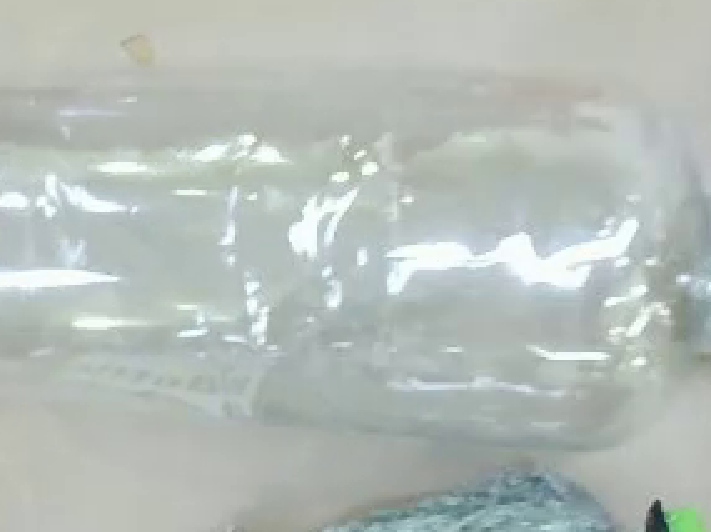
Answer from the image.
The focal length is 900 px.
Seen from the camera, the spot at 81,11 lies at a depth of 27.7 cm.
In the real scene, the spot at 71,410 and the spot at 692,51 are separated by 21.2 cm, point to point.
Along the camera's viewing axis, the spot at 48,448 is 25.7 cm out.
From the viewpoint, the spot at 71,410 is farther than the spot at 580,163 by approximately 8.6 cm.
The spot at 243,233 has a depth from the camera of 17.5 cm.
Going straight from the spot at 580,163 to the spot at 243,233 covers 6.7 cm.
